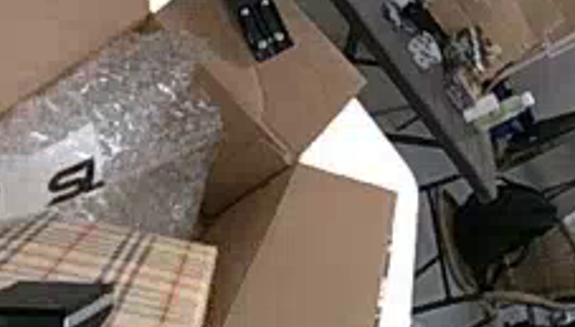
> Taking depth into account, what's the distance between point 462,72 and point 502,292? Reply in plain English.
Going straight from point 462,72 to point 502,292 covers 0.796 m.
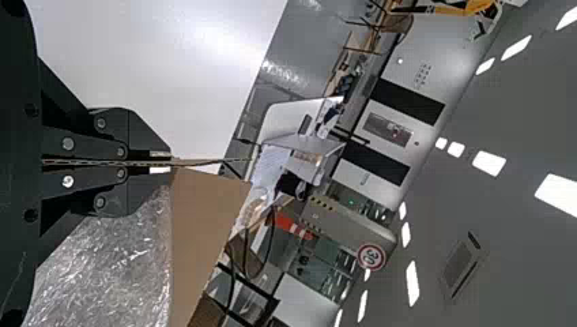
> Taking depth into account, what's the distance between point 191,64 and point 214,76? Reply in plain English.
Going straight from point 191,64 to point 214,76 covers 0.058 m.
